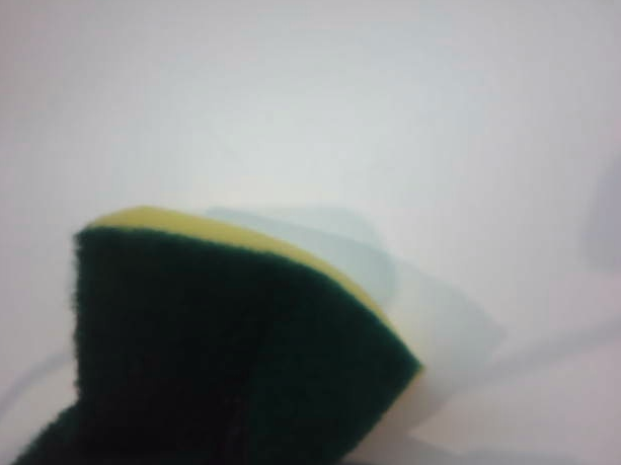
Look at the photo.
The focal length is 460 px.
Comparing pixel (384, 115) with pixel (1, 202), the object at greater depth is pixel (1, 202).
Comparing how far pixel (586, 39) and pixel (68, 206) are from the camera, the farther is pixel (68, 206).
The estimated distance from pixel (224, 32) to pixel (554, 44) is 0.08 m.
